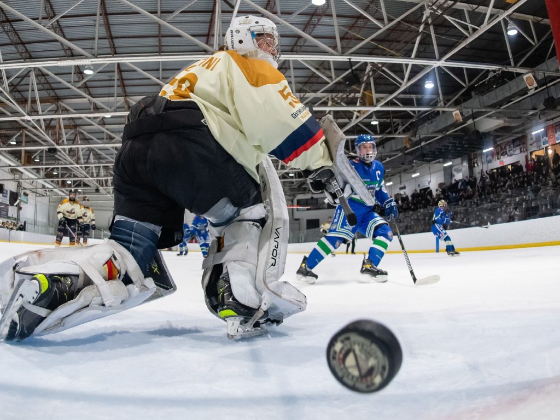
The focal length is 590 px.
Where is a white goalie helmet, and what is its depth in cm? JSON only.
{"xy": [254, 39], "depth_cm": 323.2}
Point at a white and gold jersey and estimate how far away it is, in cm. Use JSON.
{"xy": [252, 111], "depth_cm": 295.2}
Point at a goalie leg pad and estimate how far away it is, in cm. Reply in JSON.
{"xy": [275, 250], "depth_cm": 318.5}
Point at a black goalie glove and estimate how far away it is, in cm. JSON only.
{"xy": [326, 185], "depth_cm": 345.2}
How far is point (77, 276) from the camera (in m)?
2.874
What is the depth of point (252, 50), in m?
3.211
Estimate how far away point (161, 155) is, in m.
3.044
